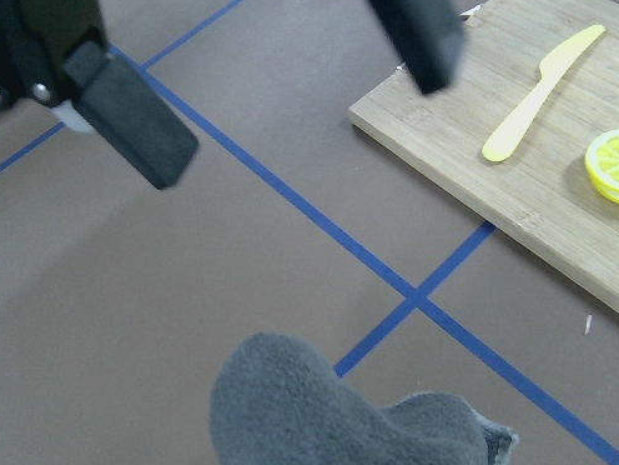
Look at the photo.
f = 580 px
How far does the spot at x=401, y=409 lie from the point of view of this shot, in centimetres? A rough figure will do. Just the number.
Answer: 18
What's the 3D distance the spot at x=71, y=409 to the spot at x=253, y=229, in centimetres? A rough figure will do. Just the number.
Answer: 19
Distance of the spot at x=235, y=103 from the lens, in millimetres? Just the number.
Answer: 558
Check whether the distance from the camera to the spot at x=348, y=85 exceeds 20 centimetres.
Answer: yep
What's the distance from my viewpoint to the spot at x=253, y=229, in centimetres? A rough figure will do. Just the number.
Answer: 47
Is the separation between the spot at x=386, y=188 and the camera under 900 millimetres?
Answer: yep
